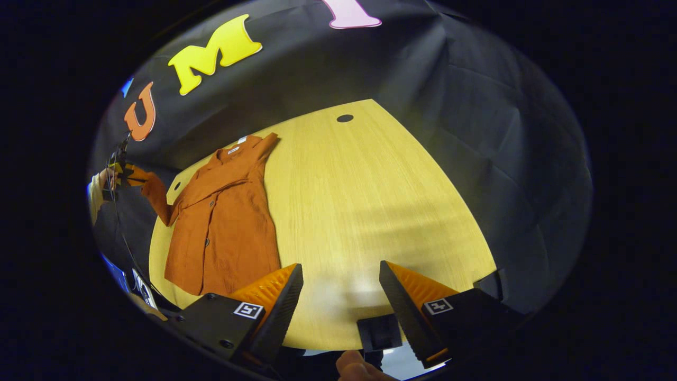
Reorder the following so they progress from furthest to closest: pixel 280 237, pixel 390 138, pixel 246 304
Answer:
pixel 390 138 → pixel 280 237 → pixel 246 304

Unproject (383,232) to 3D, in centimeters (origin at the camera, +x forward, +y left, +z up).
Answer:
(25.4, -6.8, -6.6)

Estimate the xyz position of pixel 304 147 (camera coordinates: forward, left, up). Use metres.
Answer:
(0.444, 0.095, 0.145)

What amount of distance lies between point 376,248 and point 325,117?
51.1 centimetres

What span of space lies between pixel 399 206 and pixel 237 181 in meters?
0.392

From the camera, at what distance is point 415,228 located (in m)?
0.244

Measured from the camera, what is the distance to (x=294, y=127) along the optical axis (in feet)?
1.793

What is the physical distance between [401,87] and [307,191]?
0.584 m

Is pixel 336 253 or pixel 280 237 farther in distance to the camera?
pixel 280 237

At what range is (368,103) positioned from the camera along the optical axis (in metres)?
0.553

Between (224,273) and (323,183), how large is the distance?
11.50 inches

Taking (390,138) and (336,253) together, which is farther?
(390,138)

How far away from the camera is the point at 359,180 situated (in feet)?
1.080

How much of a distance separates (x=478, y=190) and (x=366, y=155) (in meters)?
0.564

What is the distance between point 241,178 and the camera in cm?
39.0

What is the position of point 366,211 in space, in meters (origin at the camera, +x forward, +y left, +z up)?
(0.283, -0.046, -0.033)

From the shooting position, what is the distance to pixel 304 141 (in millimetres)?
467

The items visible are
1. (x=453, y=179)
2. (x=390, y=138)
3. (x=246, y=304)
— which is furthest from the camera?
(x=453, y=179)

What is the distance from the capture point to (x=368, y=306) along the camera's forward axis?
186 mm

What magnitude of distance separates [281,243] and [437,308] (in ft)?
0.887

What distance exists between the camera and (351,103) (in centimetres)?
57.7

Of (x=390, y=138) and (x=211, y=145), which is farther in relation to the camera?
(x=211, y=145)

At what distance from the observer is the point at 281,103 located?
50.3 cm
